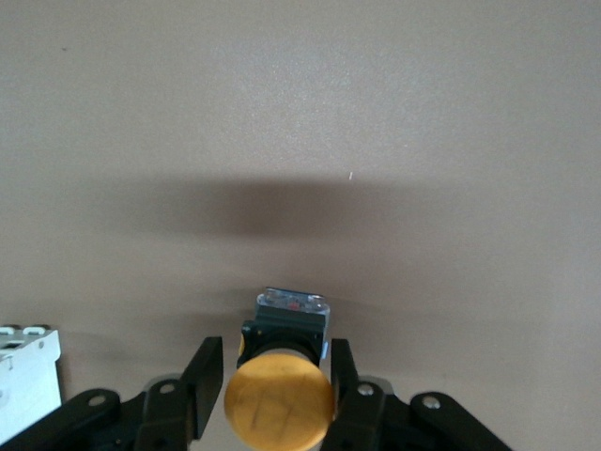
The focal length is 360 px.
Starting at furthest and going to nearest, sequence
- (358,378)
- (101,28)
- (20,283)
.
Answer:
(20,283) > (101,28) > (358,378)

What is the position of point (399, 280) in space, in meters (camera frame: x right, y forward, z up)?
(0.052, 0.196, -0.029)

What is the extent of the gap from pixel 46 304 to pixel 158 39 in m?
0.156

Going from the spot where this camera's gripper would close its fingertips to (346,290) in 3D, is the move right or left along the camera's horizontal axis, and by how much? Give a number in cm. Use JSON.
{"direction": "right", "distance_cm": 3.4}

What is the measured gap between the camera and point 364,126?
0.182m

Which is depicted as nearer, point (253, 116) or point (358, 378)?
point (358, 378)

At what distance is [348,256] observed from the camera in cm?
19.4

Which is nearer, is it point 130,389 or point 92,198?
point 92,198

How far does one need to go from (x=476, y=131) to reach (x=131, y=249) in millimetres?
190

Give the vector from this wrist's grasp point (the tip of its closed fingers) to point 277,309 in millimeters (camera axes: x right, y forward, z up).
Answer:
(-1, 10, 20)

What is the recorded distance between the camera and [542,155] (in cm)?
18.3

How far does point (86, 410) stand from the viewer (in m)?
0.100

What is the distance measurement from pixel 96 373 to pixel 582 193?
0.935 ft

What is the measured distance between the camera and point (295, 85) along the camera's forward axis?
17.9 cm

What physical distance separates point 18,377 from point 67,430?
11.9 centimetres

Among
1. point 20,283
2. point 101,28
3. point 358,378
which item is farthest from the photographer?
point 20,283

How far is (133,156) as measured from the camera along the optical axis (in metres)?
0.186

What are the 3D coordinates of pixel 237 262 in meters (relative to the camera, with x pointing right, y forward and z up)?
(-0.035, 0.196, -0.019)

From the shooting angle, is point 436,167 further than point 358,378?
Yes

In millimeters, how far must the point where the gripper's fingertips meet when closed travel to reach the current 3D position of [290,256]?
54

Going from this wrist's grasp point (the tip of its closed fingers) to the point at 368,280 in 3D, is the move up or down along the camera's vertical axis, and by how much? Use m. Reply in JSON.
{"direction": "up", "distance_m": 0.031}

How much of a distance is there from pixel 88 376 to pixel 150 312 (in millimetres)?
57

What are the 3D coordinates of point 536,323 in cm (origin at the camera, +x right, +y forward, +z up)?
(12.9, 19.9, -5.4)

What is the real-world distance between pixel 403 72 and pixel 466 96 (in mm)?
33

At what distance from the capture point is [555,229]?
0.190 m

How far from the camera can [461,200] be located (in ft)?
0.616

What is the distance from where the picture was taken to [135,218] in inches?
7.57
